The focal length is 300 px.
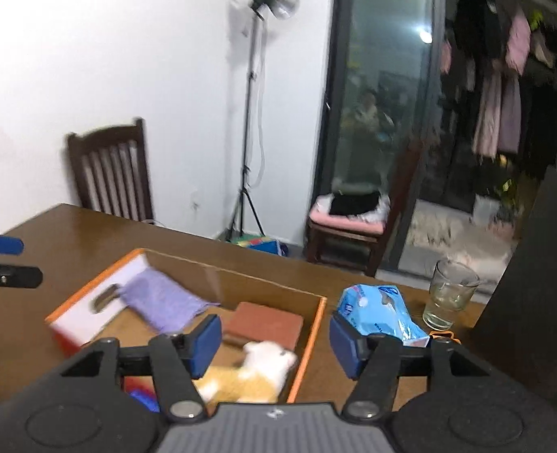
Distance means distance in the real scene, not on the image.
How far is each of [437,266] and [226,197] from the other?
5.711ft

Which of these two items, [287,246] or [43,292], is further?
[287,246]

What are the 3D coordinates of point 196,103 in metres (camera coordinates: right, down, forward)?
(-0.435, -0.670, 1.486)

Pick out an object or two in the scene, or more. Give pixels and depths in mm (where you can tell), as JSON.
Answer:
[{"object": "glass", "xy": [452, 293]}, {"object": "purple cloth", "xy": [162, 301], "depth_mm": 424}, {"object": "orange-edged cardboard box", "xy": [90, 301], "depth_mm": 366}, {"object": "chair", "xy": [111, 172], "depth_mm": 975}, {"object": "brown sponge", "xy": [264, 324], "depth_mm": 398}, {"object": "blue tissue pack", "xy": [376, 309], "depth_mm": 399}]

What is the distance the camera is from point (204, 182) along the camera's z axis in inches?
69.76

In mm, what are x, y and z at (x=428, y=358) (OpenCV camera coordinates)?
(46, 39, 77)

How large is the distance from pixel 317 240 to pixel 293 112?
761 mm

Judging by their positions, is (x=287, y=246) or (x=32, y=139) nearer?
(x=32, y=139)

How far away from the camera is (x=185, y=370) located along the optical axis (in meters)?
0.074

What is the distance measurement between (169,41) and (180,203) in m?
0.851

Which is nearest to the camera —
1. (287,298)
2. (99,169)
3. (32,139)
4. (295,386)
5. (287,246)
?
(295,386)

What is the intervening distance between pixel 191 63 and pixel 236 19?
0.526m

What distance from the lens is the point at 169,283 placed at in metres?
0.455

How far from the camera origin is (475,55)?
1941 mm

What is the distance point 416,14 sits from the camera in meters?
1.325

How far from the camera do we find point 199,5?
3.960 ft

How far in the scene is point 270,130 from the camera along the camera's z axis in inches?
69.37

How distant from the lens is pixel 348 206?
5.164ft
